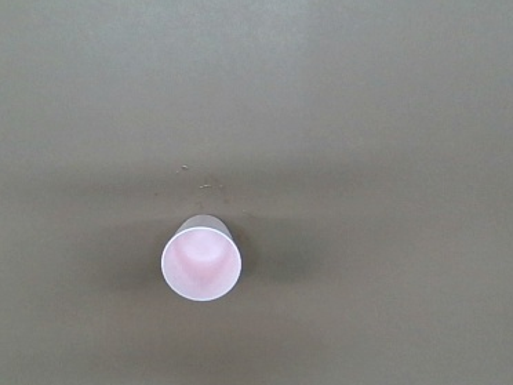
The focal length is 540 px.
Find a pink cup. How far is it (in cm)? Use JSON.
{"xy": [199, 258], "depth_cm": 57.1}
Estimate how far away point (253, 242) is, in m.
0.594
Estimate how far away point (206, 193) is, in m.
0.576
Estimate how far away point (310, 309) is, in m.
0.621
